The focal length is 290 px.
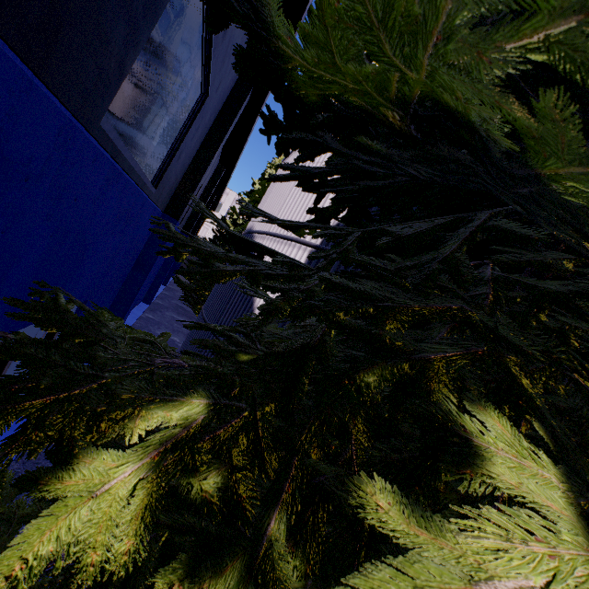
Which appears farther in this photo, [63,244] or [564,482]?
[63,244]

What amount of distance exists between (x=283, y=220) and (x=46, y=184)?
2.68m

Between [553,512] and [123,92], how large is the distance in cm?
489

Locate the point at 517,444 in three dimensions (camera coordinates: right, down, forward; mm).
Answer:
(916, 618, 1209)

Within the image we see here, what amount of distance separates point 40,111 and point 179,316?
19.2 m

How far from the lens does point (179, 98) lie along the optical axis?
17.8 ft

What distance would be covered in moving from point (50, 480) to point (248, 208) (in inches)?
145

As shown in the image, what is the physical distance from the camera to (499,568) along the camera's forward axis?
2.68 feet

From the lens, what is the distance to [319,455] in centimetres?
194

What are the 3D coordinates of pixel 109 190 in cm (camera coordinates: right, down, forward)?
(-265, -148, 421)

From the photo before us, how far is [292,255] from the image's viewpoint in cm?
696

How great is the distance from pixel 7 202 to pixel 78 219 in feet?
4.88

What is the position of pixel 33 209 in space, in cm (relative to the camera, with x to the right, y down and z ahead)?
(-243, -79, 274)

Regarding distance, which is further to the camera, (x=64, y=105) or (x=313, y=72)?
(x=64, y=105)

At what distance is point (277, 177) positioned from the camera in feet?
9.49

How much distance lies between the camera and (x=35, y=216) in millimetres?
2828

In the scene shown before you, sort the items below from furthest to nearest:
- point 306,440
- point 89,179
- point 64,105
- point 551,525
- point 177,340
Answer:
point 177,340 → point 89,179 → point 64,105 → point 306,440 → point 551,525

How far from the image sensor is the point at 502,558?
2.77 ft

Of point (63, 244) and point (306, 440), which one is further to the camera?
point (63, 244)

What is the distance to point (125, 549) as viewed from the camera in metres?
1.24

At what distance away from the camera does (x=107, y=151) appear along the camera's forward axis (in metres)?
3.53

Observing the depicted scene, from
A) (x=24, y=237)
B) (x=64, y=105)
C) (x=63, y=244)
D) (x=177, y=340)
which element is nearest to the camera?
(x=64, y=105)

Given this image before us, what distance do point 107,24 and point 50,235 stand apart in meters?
2.14
